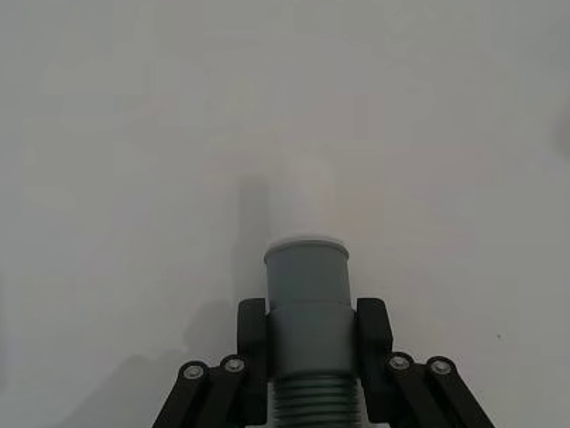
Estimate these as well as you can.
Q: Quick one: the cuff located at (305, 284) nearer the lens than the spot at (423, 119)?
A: Yep
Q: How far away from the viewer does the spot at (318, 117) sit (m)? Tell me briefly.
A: Relative to the camera, the spot at (318, 117) sits at a depth of 0.223 m.
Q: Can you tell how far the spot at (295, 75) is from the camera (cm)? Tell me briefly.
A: Measured from the camera, the spot at (295, 75) is 23.3 cm away.
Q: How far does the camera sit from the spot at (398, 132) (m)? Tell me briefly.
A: The z-distance from the camera to the spot at (398, 132) is 0.220 m.
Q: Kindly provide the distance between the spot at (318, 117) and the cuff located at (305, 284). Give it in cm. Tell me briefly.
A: The spot at (318, 117) and the cuff located at (305, 284) sit about 8.3 cm from each other.
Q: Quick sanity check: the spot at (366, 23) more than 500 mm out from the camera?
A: Nope
